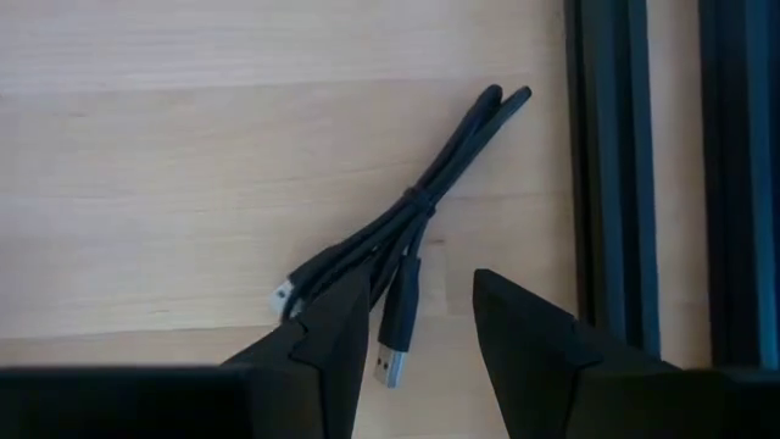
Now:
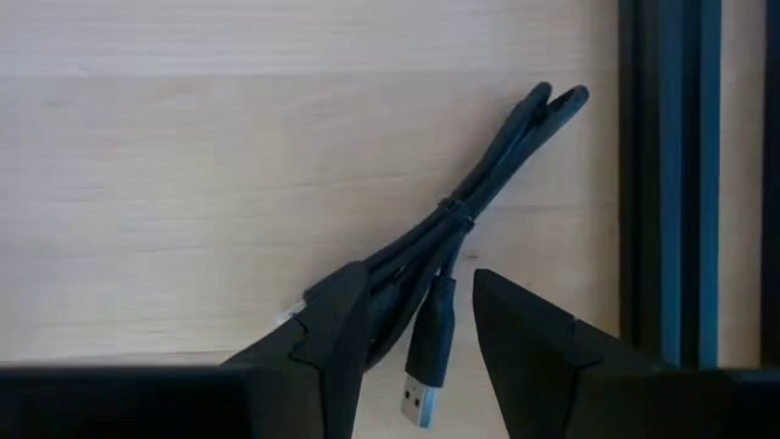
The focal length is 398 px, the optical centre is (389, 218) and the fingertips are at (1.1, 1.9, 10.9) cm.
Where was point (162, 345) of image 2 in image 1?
[161, 323]
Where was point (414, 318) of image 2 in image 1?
[386, 293]
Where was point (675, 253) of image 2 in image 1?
[619, 234]
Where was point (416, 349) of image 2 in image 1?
[387, 320]
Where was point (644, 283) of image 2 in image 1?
[594, 263]
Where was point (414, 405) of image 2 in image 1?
[384, 369]
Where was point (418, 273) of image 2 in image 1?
[388, 253]
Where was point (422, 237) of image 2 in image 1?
[390, 222]
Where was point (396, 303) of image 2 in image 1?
[370, 279]
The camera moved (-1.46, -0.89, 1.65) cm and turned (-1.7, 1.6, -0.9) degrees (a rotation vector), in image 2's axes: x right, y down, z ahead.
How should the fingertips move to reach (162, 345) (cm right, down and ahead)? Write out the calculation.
Same point in image 1: (161, 323)
Lens distortion: small
With the camera's turn undone = (161, 323) rotated by (1.7, -1.6, 0.9) degrees = (146, 308)
Disparity in y = 308 − 345 = -37 px
Pixels from centre = 308 − 218 = 90 px
Depth = (focal length × move down − pixels from centre × move ahead) ÷ disparity = (398 × (-0.89) − 90 × 1.65) ÷ (-37) = (-354.22 − 148.5) ÷ (-37) = -502.72 ÷ (-37) = 13.6 cm
Right of the camera = (x − centre x) × depth ÷ focal length = (162 − 389) × 13.6 ÷ 398 = -7.8 cm
Down from the camera = (y − centre y) × depth ÷ focal length = (345 − 218) × 13.6 ÷ 398 = 4.3 cm
Offset = (right, down, depth) − fingertips = (-7.8, 4.3, 13.6) − (1.1, 1.9, 10.9) = (-8.9, 2.4, 2.7) cm
Would closing now pinch that exact spot? no
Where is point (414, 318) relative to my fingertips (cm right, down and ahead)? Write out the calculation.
Same point in image 1: (386, 293)
Lens distortion: small
With the camera's turn undone = (386, 293) rotated by (1.7, -1.6, 0.9) degrees = (374, 281)
Disparity in x = 374 − 414 = -40 px
Pixels from centre = 374 − 389 = -15 px
Depth = (focal length × move right − pixels from centre × move ahead) ÷ disparity = (398 × (-1.46) − (-15) × 1.65) ÷ (-40) = (-581.08 − (-24.75)) ÷ (-40) = -556.33 ÷ (-40) = 13.9 cm
Right of the camera = (x − centre x) × depth ÷ focal length = (414 − 389) × 13.9 ÷ 398 = 0.9 cm
Down from the camera = (y − centre y) × depth ÷ focal length = (318 − 218) × 13.9 ÷ 398 = 3.5 cm
Offset = (right, down, depth) − fingertips = (0.9, 3.5, 13.9) − (1.1, 1.9, 10.9) = (-0.2, 1.6, 3.0) cm
Would closing now pinch that exact spot? no
